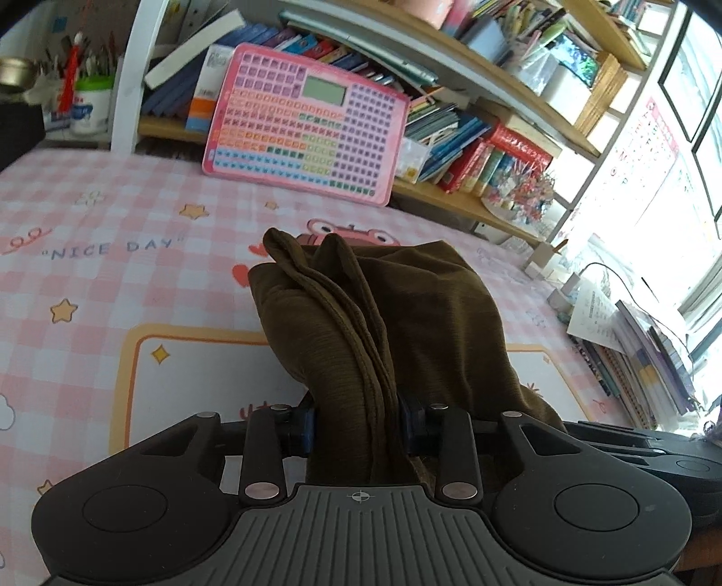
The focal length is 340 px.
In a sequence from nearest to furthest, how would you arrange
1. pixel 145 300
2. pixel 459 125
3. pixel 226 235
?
pixel 145 300
pixel 226 235
pixel 459 125

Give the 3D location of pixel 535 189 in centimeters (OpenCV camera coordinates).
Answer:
(40.2, -28.4, 67.4)

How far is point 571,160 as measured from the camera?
678 mm

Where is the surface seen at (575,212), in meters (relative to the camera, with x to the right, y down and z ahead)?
(0.521, -0.241, 0.683)

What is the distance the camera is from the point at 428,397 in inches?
6.10

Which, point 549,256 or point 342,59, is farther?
point 549,256

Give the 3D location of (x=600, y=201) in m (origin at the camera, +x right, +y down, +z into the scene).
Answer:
(0.593, -0.273, 0.655)

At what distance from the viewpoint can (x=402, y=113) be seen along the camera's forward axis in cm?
51.7

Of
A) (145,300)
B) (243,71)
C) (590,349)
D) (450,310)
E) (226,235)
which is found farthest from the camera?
(590,349)

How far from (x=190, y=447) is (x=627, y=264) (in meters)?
1.981

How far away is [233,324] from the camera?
259mm

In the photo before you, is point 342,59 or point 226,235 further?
point 342,59

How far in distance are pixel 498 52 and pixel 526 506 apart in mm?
640

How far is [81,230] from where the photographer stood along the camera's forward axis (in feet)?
0.820

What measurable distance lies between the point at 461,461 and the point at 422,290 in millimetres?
118

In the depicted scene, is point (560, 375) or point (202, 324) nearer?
point (202, 324)

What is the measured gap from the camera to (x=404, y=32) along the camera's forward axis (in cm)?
44.4

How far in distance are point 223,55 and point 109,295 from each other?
0.384 meters

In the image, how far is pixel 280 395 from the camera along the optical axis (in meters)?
0.231

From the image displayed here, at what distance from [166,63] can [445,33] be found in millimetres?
432

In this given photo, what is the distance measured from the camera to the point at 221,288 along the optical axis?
0.282 meters

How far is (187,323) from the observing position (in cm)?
23.9

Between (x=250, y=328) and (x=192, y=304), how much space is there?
5.4 cm
